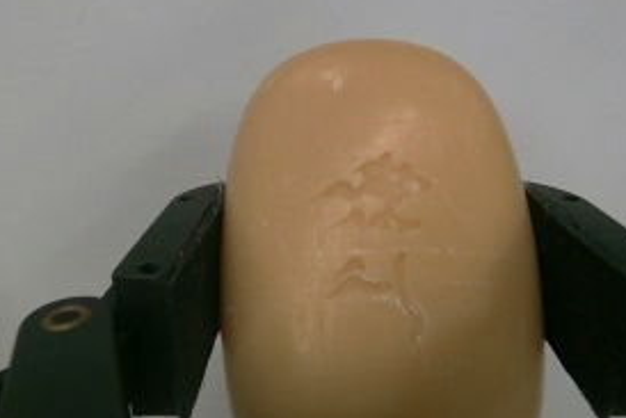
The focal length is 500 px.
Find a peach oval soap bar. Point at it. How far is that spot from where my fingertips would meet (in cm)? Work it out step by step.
Where the fingertips would meet: pixel (362, 222), depth ~ 11.4 cm
Peach oval soap bar: pixel (382, 311), depth ~ 7.3 cm
Forward = object depth - fingertip depth = 7.3 - 11.4 = -4.1 cm
Right of the fingertips ~ 0.0 cm
Down from the fingertips ~ 1.1 cm
Distance = sqrt(forward**2 + right**2 + down**2) = sqrt((-4.1)**2 + 0.0**2 + 1.1**2) = 4.2 cm
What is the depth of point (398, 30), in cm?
19.0
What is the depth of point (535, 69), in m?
0.183
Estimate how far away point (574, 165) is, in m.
0.168
